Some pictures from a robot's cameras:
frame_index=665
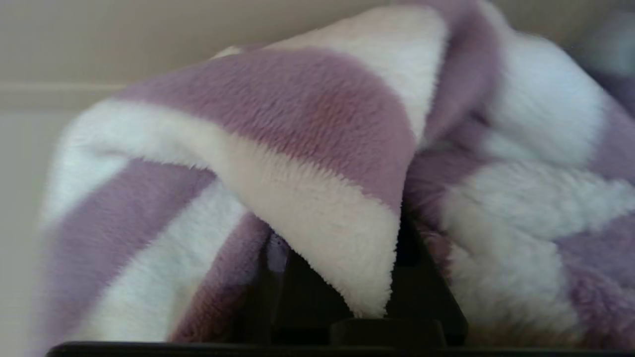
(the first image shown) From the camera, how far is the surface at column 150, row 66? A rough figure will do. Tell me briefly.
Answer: It's 164 millimeters away.
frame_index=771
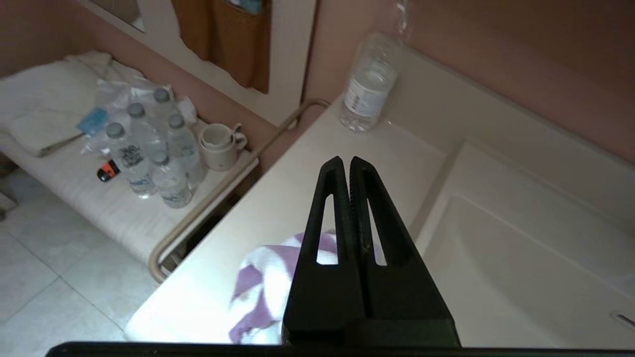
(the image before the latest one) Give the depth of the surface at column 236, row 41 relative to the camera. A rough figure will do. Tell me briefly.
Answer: About 157 millimeters.
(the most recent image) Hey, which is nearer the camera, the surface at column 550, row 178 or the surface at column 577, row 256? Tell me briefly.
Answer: The surface at column 577, row 256.
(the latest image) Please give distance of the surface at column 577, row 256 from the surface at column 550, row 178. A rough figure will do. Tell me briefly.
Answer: They're about 127 millimeters apart.
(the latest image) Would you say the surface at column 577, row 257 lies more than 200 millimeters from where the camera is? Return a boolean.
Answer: True
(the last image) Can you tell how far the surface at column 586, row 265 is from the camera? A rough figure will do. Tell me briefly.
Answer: Its depth is about 422 millimeters.
